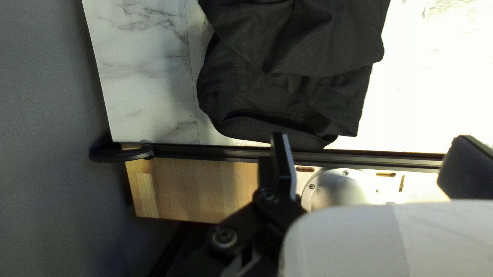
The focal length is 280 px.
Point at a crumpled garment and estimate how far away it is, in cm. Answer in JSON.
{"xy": [293, 66], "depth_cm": 33.9}
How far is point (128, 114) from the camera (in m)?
0.459
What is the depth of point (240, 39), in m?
0.343
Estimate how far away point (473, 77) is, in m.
0.350
